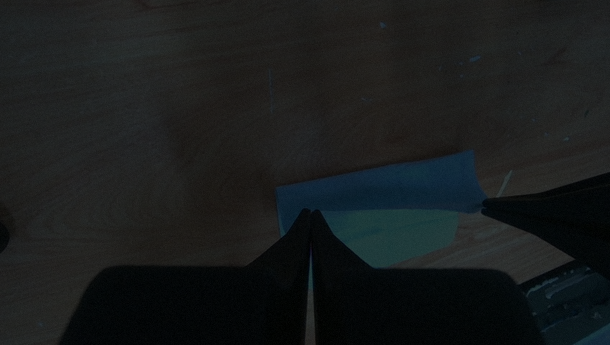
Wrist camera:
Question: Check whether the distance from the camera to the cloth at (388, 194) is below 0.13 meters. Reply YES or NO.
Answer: NO

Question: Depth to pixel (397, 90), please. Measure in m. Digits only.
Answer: 0.182

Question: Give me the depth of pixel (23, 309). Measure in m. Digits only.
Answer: 0.149

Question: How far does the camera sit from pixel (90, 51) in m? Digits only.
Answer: 0.127

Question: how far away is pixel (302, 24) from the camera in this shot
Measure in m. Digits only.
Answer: 0.152

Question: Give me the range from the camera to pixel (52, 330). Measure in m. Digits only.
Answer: 0.157

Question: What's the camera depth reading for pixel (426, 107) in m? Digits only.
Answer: 0.192

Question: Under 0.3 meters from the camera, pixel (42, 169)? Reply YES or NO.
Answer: YES

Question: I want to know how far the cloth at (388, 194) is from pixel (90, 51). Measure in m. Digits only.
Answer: 0.169

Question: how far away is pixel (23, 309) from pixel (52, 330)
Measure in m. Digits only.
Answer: 0.018

